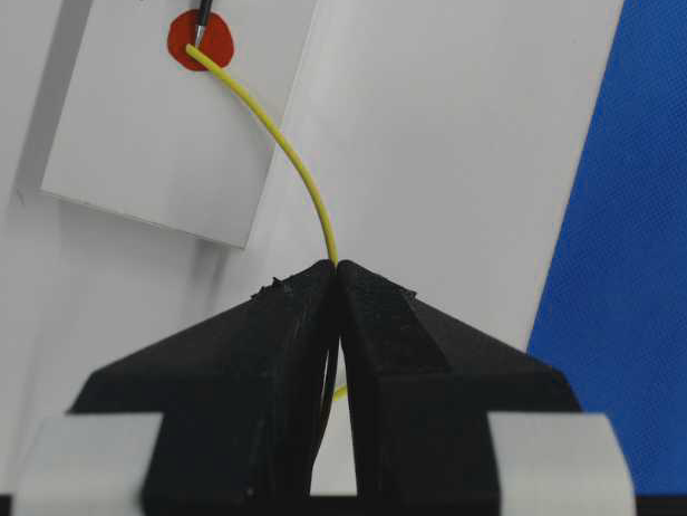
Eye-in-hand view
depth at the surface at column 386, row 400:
7.3 centimetres
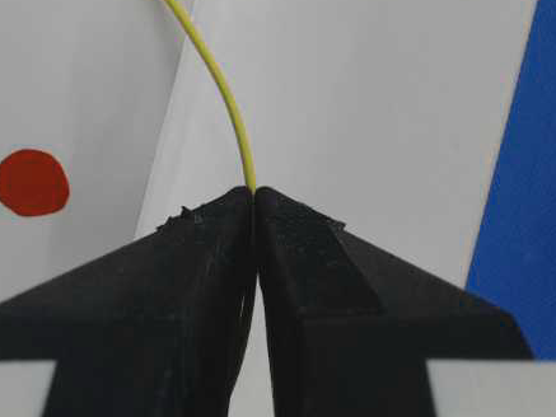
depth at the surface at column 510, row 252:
22.7 centimetres
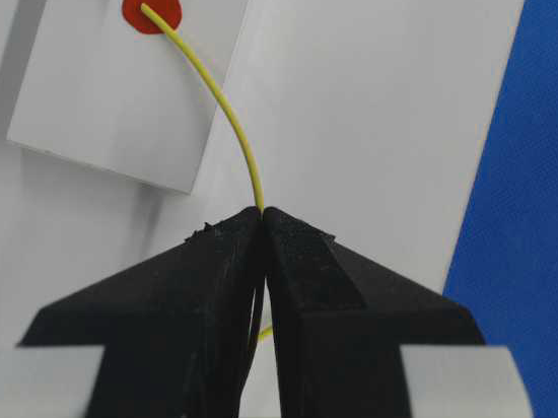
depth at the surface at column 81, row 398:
6.3 centimetres
